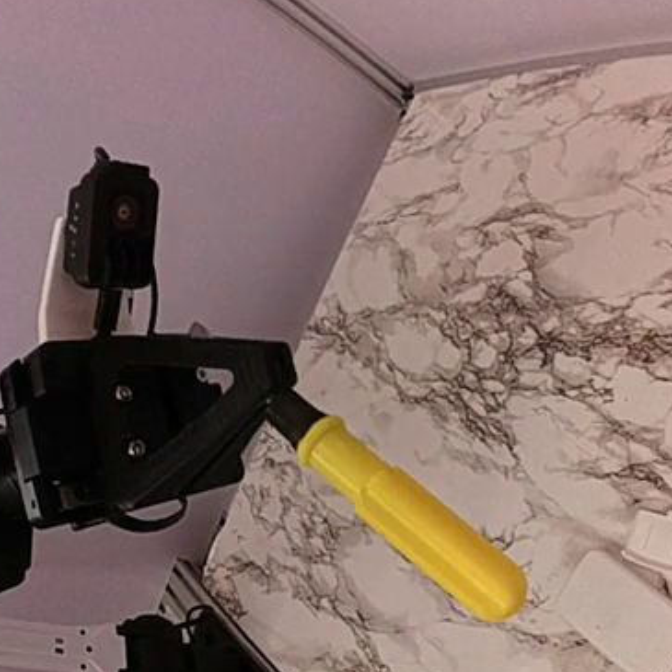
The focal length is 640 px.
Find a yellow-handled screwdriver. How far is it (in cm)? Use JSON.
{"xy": [472, 571], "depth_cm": 17.3}
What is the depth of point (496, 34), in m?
0.64
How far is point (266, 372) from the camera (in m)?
0.20
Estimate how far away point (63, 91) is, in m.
0.60
